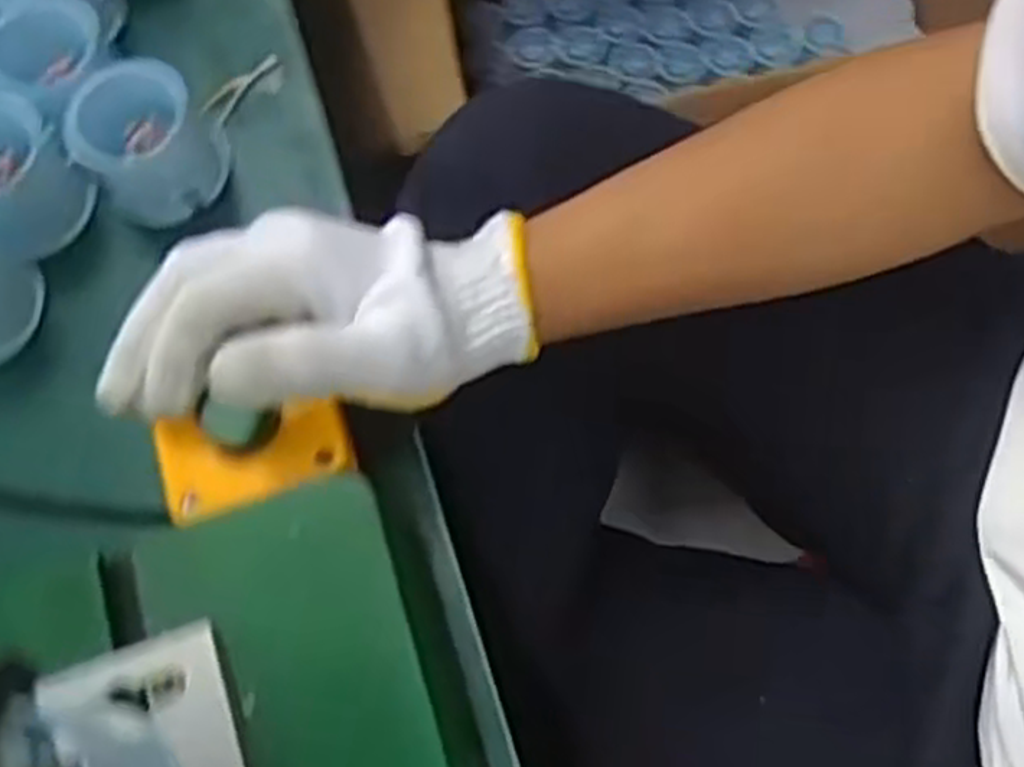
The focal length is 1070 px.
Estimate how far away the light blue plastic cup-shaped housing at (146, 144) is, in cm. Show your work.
Edges: (91, 74), (201, 213)
True size ≈ 7.9 cm
Apparent size = √((201 - 91)² + (213 - 74)²) = 177 px
Distance = focal length × true size / apparent size = 1070 × 7.9 / 177 = 47.8 cm
